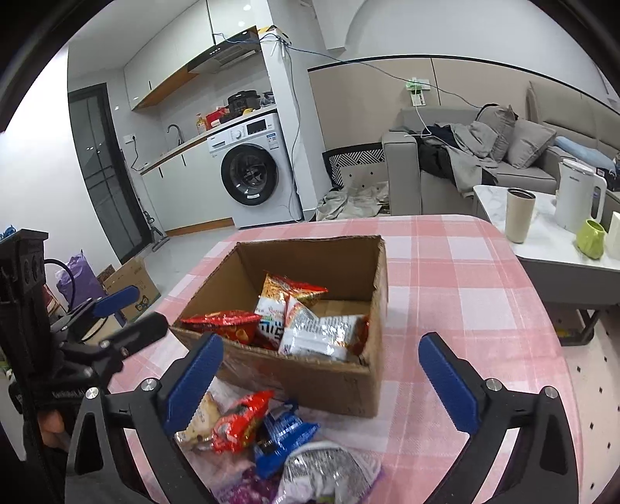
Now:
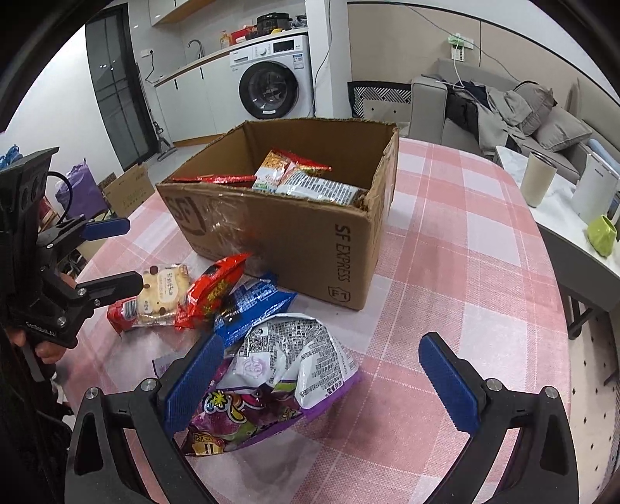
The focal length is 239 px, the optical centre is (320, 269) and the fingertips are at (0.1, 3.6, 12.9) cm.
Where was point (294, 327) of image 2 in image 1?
[323, 453]
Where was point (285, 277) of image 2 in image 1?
[305, 401]
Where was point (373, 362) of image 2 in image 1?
[393, 456]
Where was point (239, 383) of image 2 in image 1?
[290, 498]
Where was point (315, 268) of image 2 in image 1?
[331, 398]
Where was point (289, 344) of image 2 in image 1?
[322, 466]
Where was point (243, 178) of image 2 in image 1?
[249, 318]
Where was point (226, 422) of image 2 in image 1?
out of view
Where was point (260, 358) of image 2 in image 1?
[302, 482]
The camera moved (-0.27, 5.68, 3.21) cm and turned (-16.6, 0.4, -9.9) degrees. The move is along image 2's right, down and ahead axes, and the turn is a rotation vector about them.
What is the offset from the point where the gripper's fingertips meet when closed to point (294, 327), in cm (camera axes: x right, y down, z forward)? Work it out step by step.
Same point in image 1: (323, 453)
Lens distortion: too large to triangulate
Depth ≈ 13.5 cm
Right of the camera = (x − centre x) × depth / focal length = (294 − 320) × 13.5 / 239 = -1.5 cm
Down from the camera = (y − centre y) × depth / focal length = (327 − 269) × 13.5 / 239 = 3.3 cm
From the fingertips = (right, down, depth) − fingertips = (-1.5, 3.3, 13.5) − (0.1, 3.6, 12.9) = (-1.6, -0.3, 0.6) cm
Between the fingers? maybe
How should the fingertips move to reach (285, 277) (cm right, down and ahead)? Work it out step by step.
Same point in image 1: (305, 401)
Lens distortion: too large to triangulate
Depth ≈ 21.6 cm
Right of the camera = (x − centre x) × depth / focal length = (285 − 320) × 21.6 / 239 = -3.2 cm
Down from the camera = (y − centre y) × depth / focal length = (277 − 269) × 21.6 / 239 = 0.7 cm
From the fingertips = (right, down, depth) − fingertips = (-3.2, 0.7, 21.6) − (0.1, 3.6, 12.9) = (-3.3, -2.9, 8.7) cm
Between the fingers? no
